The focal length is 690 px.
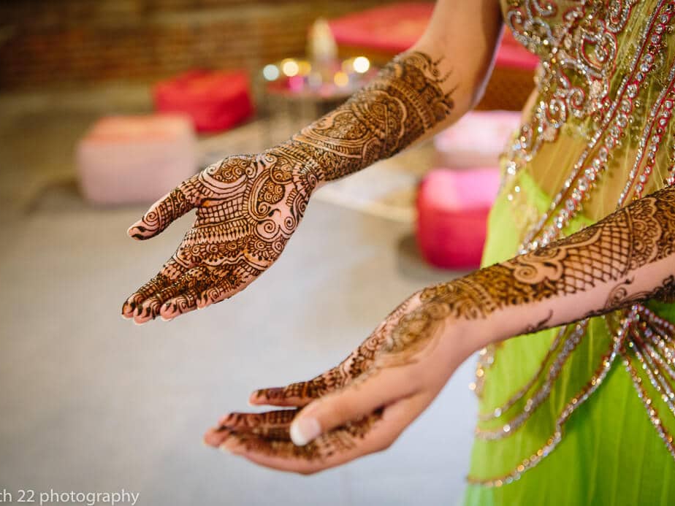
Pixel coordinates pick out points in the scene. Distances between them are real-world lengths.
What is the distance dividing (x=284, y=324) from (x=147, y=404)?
1.80 ft

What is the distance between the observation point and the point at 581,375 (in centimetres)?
75

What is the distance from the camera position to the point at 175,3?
5890 mm

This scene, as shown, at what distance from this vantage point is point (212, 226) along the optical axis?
705 mm

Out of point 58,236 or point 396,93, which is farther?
point 58,236

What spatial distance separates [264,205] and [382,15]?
13.5 ft

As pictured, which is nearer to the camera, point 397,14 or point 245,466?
point 245,466

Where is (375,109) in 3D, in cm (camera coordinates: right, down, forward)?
(5, -17, 82)

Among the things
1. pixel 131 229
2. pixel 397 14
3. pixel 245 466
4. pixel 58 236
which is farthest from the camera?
pixel 397 14

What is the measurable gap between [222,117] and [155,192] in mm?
1221

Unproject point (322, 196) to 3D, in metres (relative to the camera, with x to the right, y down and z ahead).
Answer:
(-0.07, -0.28, 3.45)

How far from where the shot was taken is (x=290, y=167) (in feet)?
2.43

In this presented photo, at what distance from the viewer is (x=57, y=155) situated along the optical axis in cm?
419

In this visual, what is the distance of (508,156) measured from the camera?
3.05 feet

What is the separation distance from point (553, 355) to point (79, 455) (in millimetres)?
1496

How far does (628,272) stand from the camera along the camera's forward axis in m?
0.56

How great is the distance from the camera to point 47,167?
157 inches

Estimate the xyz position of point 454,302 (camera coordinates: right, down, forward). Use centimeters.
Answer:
(9, 4, 53)

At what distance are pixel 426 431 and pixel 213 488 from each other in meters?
0.58

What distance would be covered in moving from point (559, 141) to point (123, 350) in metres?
1.81

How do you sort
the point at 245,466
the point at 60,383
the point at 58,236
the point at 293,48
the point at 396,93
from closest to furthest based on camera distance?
1. the point at 396,93
2. the point at 245,466
3. the point at 60,383
4. the point at 58,236
5. the point at 293,48

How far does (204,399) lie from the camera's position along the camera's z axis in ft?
6.67
